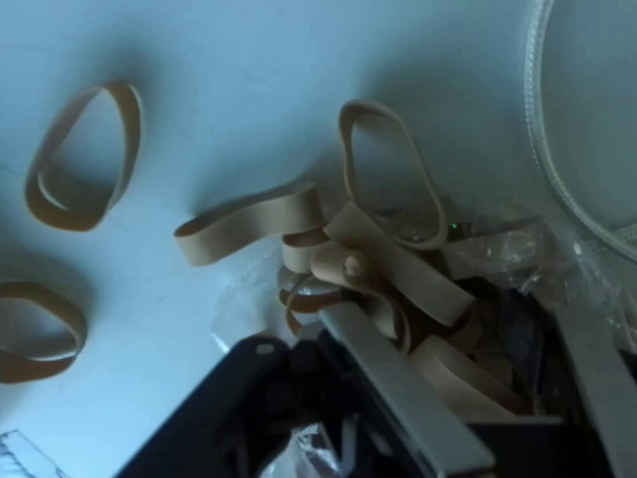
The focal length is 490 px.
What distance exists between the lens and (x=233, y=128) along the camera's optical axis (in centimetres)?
16.6

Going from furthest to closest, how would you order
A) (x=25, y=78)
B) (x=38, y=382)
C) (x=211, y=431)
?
(x=38, y=382), (x=25, y=78), (x=211, y=431)

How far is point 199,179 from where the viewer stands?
174 mm

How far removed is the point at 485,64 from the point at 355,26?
0.152 ft

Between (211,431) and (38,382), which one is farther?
(38,382)

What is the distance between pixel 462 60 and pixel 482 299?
0.275 feet

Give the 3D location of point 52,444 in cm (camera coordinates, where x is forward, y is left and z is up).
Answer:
(23.0, 12.2, -9.5)

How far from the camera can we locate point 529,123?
166 mm

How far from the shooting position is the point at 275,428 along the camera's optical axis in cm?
11.3

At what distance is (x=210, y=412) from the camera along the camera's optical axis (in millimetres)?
90

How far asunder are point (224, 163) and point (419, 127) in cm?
6.9

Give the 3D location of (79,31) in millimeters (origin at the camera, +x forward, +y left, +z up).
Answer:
(148, 70, 61)

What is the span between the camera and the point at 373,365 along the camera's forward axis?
10.1cm

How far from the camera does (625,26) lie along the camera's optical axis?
0.159 meters

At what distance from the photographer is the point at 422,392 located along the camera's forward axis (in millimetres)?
90

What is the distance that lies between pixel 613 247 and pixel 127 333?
200 millimetres

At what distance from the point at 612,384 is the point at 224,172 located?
0.132 meters

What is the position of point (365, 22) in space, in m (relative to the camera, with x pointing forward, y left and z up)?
(0.153, -0.015, 0.068)

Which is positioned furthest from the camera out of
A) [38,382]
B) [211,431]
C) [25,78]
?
[38,382]

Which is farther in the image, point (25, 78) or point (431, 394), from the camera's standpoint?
point (25, 78)

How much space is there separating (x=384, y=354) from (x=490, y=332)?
82mm

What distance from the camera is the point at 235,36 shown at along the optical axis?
0.499 ft
